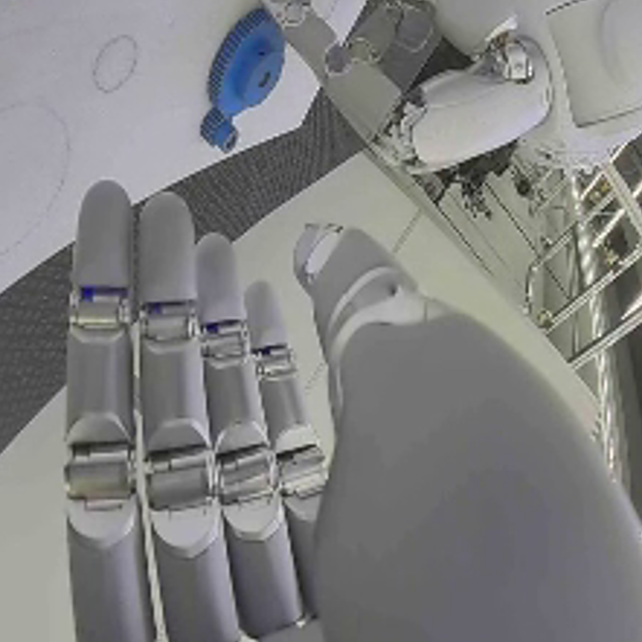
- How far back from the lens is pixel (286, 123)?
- 14.5 in
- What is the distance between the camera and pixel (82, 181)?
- 7.2 in
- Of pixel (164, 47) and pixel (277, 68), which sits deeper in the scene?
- pixel (277, 68)
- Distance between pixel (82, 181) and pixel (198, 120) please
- 3.4 in
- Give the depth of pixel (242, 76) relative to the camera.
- 8.8 in
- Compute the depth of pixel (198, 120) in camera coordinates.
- 9.6 in
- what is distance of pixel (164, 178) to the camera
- 9.9 in
